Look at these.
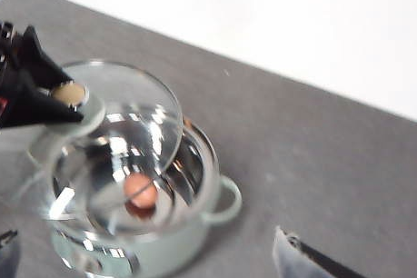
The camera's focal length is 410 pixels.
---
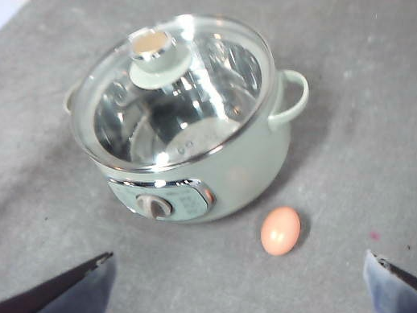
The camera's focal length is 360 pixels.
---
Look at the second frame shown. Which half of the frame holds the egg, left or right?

Right.

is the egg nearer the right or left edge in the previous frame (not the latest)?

Left.

